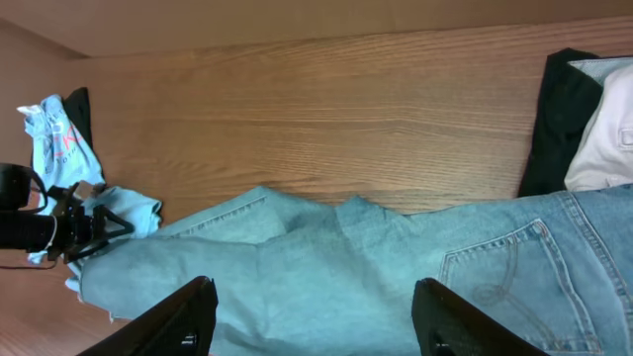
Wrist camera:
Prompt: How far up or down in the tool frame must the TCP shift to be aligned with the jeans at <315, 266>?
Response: 0.222 m down

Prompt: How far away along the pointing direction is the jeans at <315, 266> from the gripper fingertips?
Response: 0.275 m

